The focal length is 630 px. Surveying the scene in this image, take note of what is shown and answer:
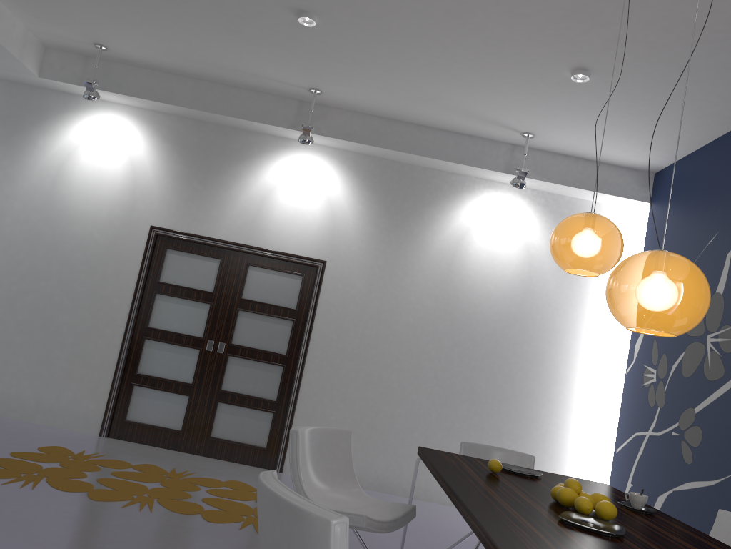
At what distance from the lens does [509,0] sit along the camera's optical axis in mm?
3843

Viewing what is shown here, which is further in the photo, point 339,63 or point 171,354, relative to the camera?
point 171,354

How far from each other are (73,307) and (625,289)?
5.36 meters

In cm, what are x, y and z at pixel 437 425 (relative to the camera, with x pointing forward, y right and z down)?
(609, 70, 145)

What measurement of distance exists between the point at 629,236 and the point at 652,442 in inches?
84.5

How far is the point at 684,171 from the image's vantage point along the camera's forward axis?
5.57 metres

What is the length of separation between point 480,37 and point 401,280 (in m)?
2.58

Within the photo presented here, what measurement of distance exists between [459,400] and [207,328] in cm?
254

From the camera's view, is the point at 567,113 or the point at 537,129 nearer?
the point at 567,113

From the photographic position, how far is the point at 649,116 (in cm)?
498

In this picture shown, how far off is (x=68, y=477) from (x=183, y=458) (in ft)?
4.67

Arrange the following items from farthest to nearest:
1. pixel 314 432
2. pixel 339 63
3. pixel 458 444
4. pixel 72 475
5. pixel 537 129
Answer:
pixel 458 444, pixel 537 129, pixel 339 63, pixel 72 475, pixel 314 432

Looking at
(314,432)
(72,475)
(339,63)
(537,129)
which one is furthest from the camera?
(537,129)

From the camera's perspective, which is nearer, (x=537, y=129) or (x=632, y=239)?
(x=537, y=129)

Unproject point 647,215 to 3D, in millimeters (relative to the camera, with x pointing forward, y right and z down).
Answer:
(6412, 2852, -596)

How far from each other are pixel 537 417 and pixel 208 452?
3173 mm

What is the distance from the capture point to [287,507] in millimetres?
1788

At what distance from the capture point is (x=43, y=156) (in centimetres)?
626

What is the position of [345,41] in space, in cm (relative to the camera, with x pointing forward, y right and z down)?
(476, -15, -175)

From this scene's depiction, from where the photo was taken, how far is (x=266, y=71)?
220 inches

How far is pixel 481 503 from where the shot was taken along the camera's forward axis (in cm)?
237

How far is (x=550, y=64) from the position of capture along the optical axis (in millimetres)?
4503

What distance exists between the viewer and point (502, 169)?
6105mm
